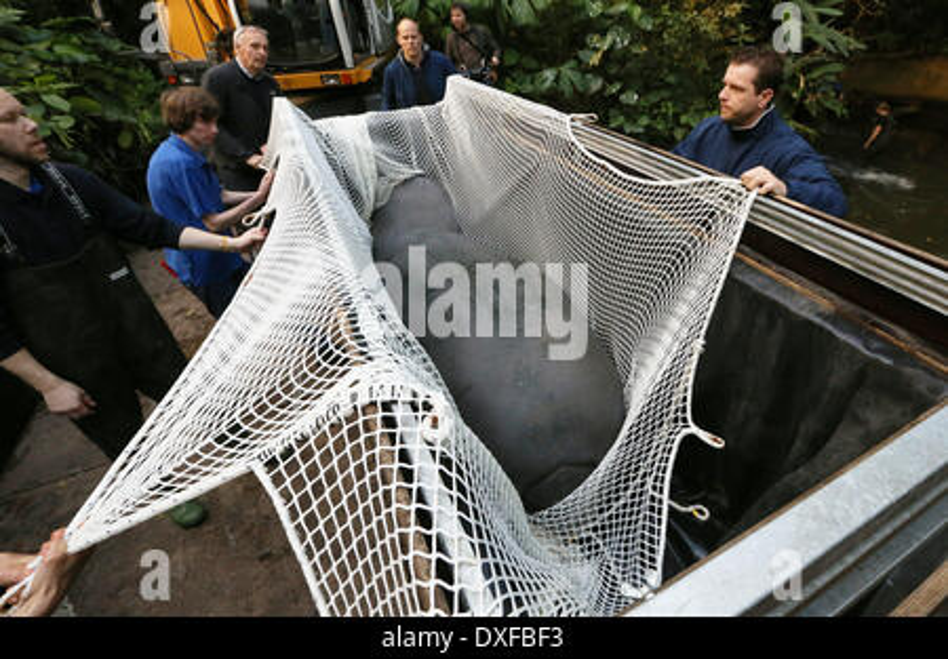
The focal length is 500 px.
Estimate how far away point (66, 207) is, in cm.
138.2
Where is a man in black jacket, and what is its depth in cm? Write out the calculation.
Location: (243, 108)
Edges: (237, 190), (247, 26)
Apparent span = √((247 - 237)² + (190 - 26)²) = 164 px
Real span ≈ 85.0 cm
Distance from the camera = focal length × real span / apparent span = 500 × 85.0 / 164 = 259.1 cm
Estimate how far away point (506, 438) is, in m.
1.440
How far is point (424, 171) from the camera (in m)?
2.650
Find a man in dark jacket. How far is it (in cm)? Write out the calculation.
Location: (761, 137)
Edges: (723, 81), (837, 215)
Apparent span = √((837 - 723)² + (215 - 81)²) = 176 px
Real span ≈ 62.0 cm
Distance from the camera = focal length × real span / apparent span = 500 × 62.0 / 176 = 176.1 cm
